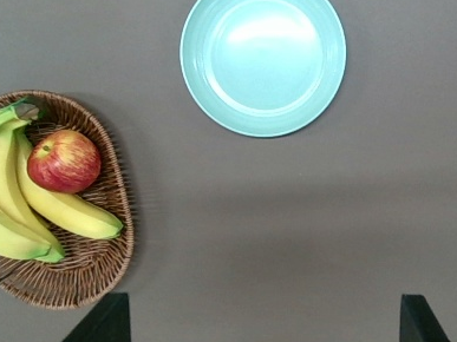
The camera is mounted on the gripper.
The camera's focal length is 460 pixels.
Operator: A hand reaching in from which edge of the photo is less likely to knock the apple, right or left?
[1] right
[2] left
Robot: 1
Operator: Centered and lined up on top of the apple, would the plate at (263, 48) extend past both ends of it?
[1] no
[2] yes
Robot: 2
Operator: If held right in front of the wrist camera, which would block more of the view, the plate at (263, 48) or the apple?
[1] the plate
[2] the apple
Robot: 1
